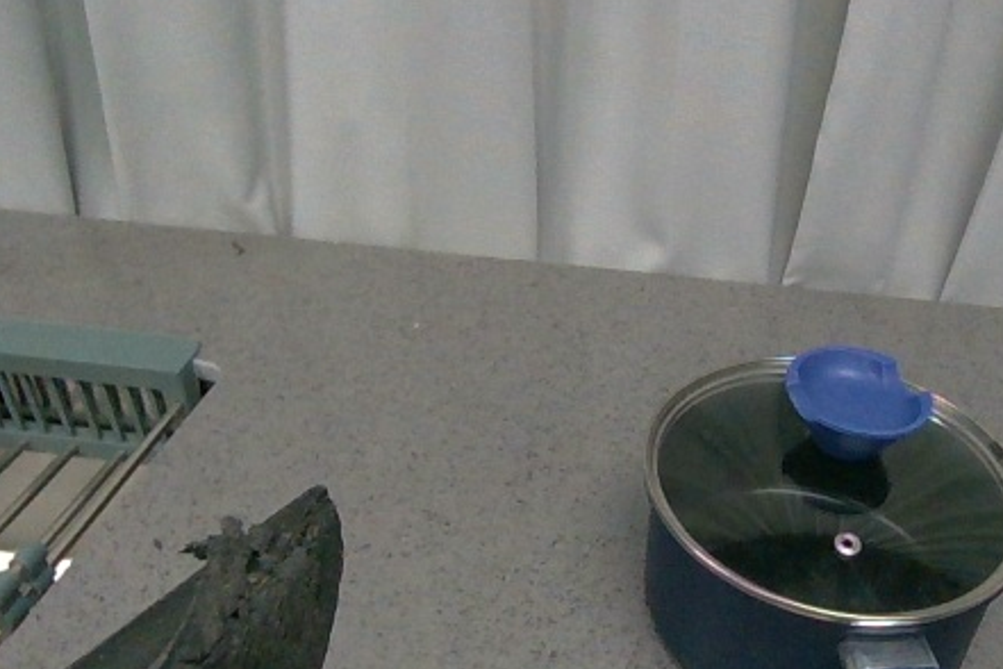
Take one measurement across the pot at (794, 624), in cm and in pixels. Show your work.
Physical size ≈ 13.5 cm
Edges: (667, 646), (982, 613)
Size in the image = √((982 - 667)² + (646 - 613)²) = 317 px
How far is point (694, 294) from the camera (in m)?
0.71
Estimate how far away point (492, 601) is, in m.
0.44
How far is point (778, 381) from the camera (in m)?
0.47
